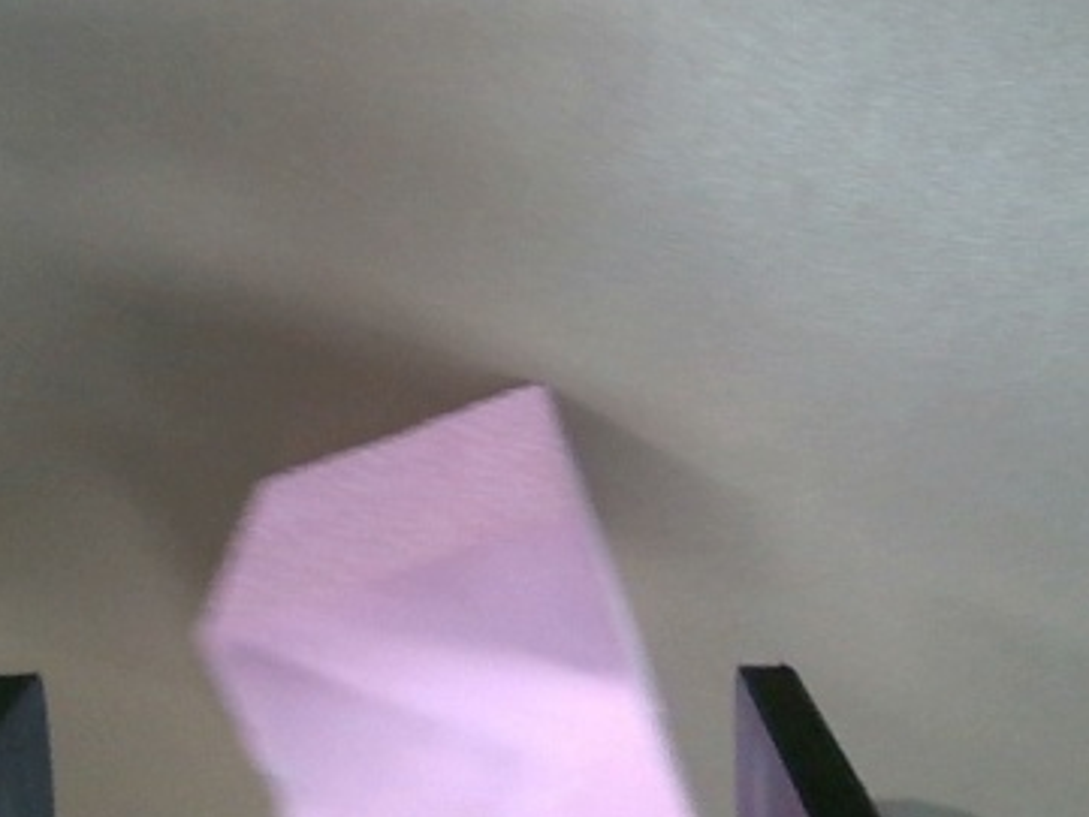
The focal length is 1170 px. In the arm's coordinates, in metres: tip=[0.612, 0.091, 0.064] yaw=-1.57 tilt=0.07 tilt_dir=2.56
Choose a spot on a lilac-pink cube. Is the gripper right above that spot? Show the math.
Lilac-pink cube: pixel (414, 634)
Going straight down, the gripper lands at: (399, 657)
Offset right in the picture ≈ 0.002 m
Offset up in the picture ≈ 0.004 m
Picture right, in the arm's axes = (cos(yaw), sin(yaw)) = (cos(-1.57), sin(-1.57)) = (0.001, -1.000)
Picture up, in the arm's axes = (-sin(yaw), cos(yaw)) = (1.000, 0.001)
Move = offset right × picture right + offset up × picture up = 0.002 × (0.001, -1.000) + 0.004 × (1.000, 0.001) = (0.004, -0.002) m
Goal = tip + move = (0.612, 0.091) + (0.004, -0.002) = (0.616, 0.089) m
Length of the move = √(0.004² + (-0.002)²) = 0.004 m
Lined up (within 0.02 m)? 0.004 < 0.02, so yes
